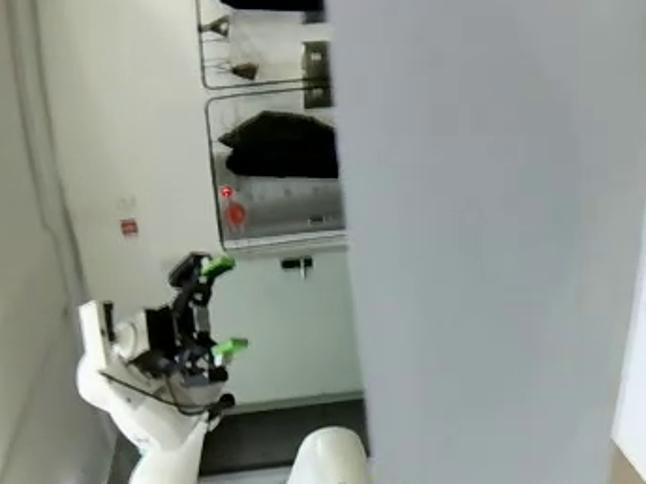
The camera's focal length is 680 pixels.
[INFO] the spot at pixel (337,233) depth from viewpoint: 191.8 in.
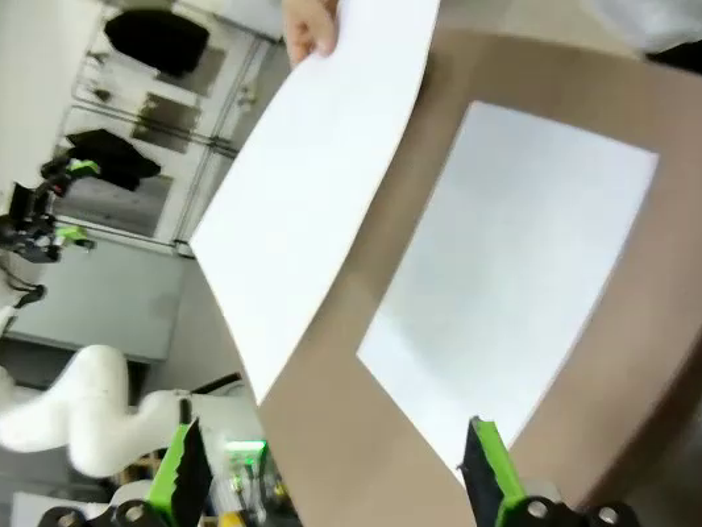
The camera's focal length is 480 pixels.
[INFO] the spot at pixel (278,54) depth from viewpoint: 147.7 in.
